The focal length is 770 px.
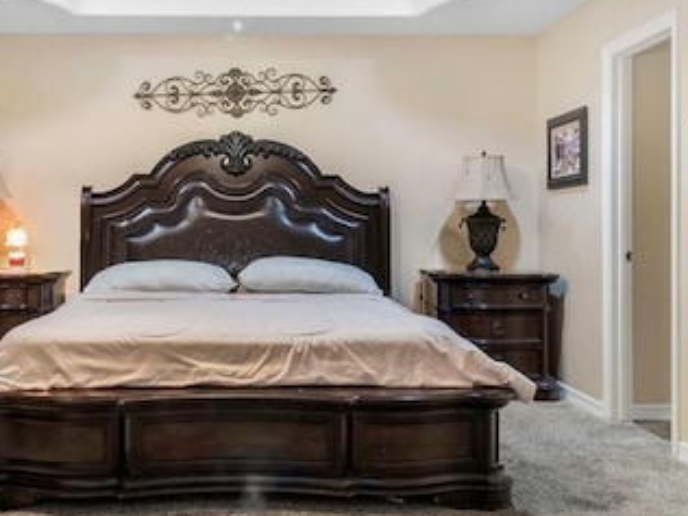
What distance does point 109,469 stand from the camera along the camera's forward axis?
287 centimetres

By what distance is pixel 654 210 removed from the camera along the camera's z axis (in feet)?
15.3

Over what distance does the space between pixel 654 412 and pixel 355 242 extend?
199cm

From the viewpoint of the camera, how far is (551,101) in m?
5.27

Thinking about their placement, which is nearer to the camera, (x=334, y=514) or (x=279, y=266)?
(x=334, y=514)

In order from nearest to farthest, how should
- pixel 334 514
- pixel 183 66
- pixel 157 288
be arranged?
pixel 334 514, pixel 157 288, pixel 183 66

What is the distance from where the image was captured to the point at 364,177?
539 centimetres

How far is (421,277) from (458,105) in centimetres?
123

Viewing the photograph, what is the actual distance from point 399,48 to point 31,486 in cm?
379

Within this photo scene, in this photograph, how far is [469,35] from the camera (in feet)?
17.9

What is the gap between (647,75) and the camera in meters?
4.61

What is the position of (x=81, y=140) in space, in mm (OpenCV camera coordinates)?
(-1811, -811, 5109)

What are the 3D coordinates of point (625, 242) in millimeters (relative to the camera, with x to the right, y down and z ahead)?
(1518, -94, 4445)

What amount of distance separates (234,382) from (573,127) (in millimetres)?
2966

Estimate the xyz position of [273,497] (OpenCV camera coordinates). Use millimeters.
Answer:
(-281, 920, 3029)

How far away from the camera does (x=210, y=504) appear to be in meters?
2.96

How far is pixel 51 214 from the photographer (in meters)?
5.10

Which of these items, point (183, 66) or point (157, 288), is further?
point (183, 66)

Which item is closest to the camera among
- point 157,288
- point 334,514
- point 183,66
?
point 334,514

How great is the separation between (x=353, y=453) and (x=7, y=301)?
104 inches

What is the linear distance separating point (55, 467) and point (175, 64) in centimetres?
316

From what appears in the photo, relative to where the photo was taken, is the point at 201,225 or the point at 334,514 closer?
the point at 334,514

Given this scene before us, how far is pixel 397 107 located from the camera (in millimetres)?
5406
